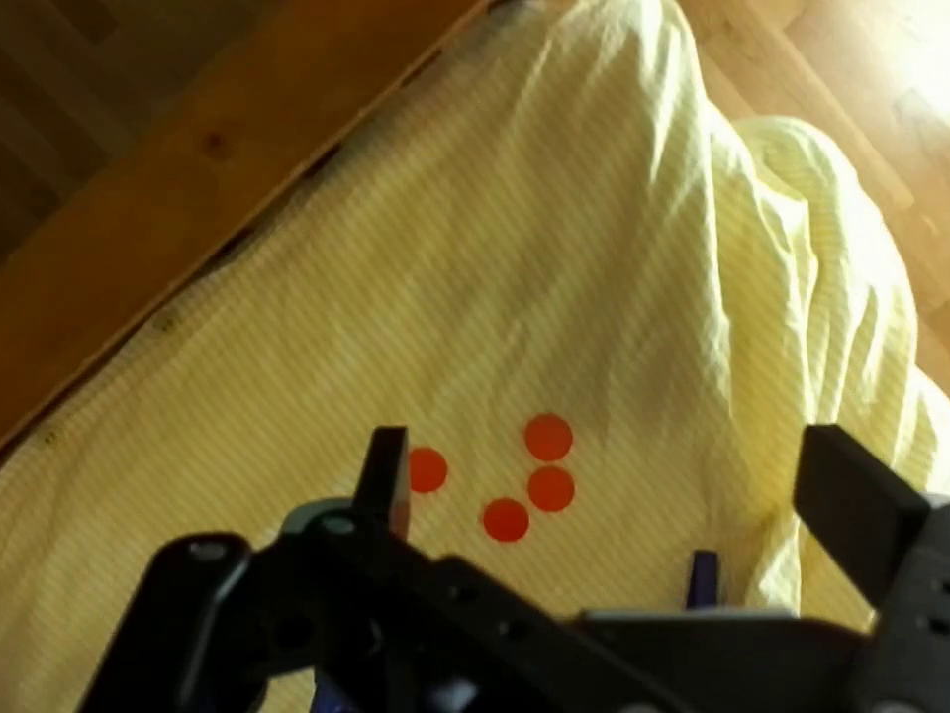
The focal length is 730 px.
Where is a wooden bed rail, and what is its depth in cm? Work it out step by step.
Position in the image: (131, 217)
Opposite edges: (72, 200), (162, 298)
Size in pixels = √((162 - 72)² + (298 - 200)²) = 133 px
Physical size ≈ 6.6 cm
Depth = focal length · physical size / size in pixels = 730 · 6.6 / 133 = 36.2 cm
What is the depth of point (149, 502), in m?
0.494
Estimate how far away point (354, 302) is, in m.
0.470
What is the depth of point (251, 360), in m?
0.479
